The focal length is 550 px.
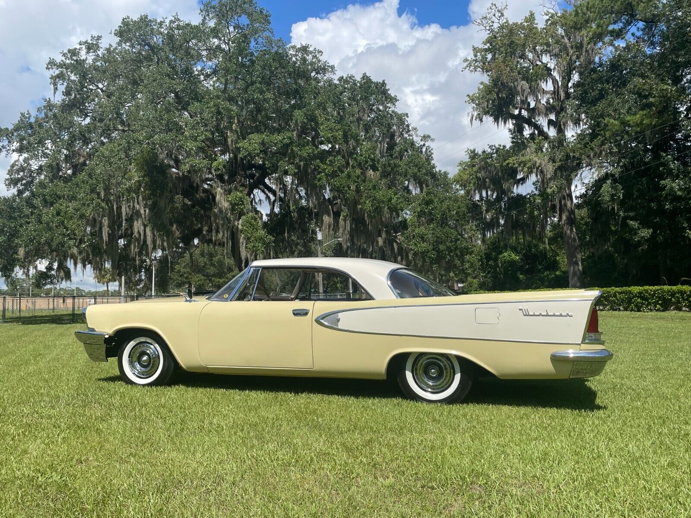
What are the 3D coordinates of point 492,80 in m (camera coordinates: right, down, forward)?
(7.69, -9.34, 28.78)

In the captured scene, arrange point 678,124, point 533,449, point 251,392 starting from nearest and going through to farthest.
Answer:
point 533,449 < point 251,392 < point 678,124

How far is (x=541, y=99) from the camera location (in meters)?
28.8

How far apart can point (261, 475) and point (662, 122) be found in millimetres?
24355

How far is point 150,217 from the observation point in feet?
71.1

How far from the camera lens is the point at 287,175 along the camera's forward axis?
23.5 m

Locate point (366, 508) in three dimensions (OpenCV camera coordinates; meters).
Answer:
(0.11, 1.28, 2.82)

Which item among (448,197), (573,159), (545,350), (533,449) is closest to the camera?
(533,449)

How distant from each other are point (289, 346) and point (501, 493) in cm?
299

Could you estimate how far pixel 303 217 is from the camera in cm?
2597

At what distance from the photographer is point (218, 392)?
593 centimetres

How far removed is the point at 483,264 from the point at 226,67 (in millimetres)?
31554

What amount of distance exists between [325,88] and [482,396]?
24.1m

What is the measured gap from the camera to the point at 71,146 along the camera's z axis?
25578mm

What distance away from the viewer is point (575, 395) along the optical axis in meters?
5.71

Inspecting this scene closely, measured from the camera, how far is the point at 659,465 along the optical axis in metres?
3.42

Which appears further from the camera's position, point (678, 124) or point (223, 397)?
point (678, 124)

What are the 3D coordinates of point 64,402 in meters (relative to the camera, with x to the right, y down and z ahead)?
(-2.77, 1.41, 5.43)

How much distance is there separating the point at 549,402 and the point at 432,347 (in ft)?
4.28

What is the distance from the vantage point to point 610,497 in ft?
9.64

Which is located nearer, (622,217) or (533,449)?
(533,449)

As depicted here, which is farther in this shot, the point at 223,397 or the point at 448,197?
the point at 448,197

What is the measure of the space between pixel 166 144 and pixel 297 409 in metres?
18.5
